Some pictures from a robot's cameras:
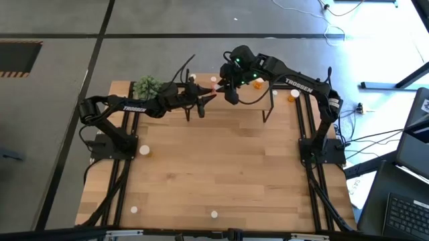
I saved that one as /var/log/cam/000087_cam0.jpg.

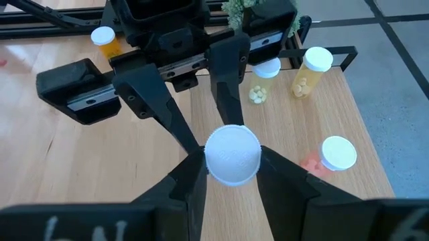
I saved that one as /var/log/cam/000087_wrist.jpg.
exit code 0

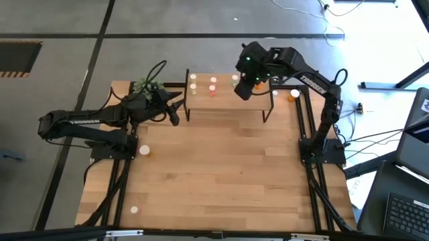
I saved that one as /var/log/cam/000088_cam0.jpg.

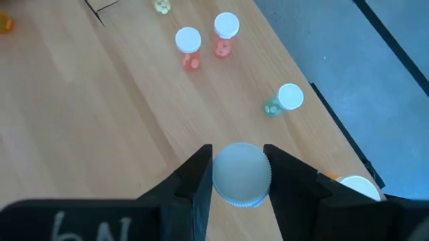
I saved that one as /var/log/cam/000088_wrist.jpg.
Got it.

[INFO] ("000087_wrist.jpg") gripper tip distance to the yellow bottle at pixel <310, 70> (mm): 158
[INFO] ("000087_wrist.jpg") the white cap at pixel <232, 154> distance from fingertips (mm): 22
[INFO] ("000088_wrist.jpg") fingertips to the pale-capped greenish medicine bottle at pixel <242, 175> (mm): 21
